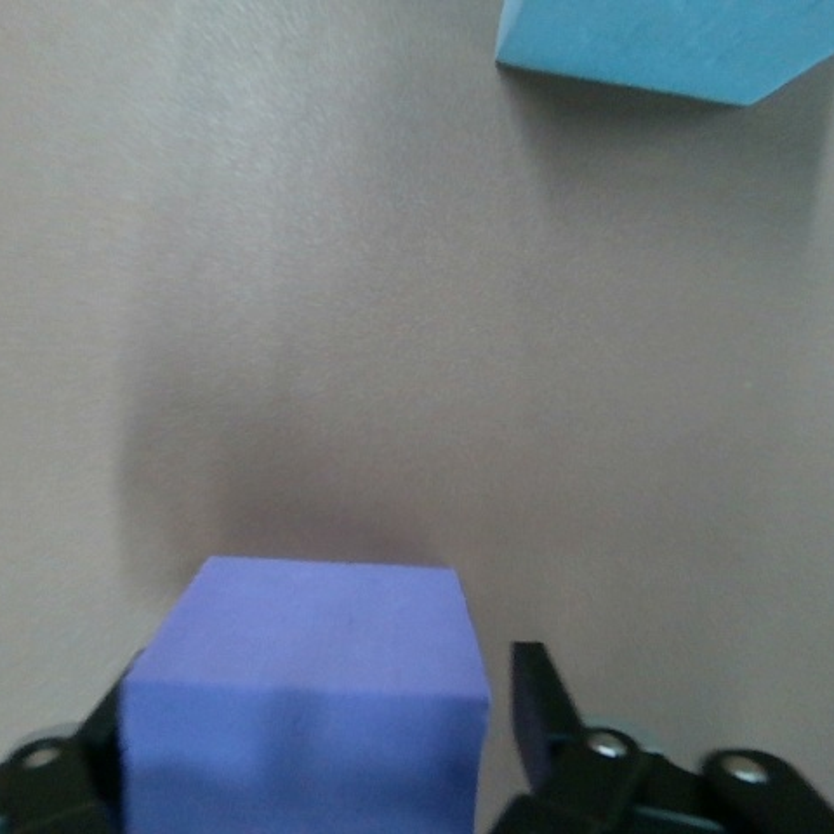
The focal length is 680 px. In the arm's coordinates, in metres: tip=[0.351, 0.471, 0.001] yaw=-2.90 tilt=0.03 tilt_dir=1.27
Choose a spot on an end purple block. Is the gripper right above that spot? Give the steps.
End purple block: at (301, 687)
Where the gripper would land: (344, 658)
Offset right in the picture ~ -0.001 m
Offset up in the picture ~ 0.028 m (measured in the arm's xy plane; from this camera angle, the point appears below the landing spot)
Picture right, in the arm's axes = (cos(yaw), sin(yaw)) = (cos(-2.90), sin(-2.90)) = (-0.971, -0.239)
Picture up, in the arm's axes = (-sin(yaw), cos(yaw)) = (0.239, -0.971)
Move = offset right * picture right + offset up * picture up = -0.001 * (-0.971, -0.239) + 0.028 * (0.239, -0.971) = (0.008, -0.027) m
Goal = tip + move = (0.351, 0.471) + (0.008, -0.027) = (0.359, 0.444) m
Length of the move = sqrt(0.008**2 + (-0.027)**2) = 0.028 m
Lined up (within 0.02 m)? 0.028 >= 0.02, so no
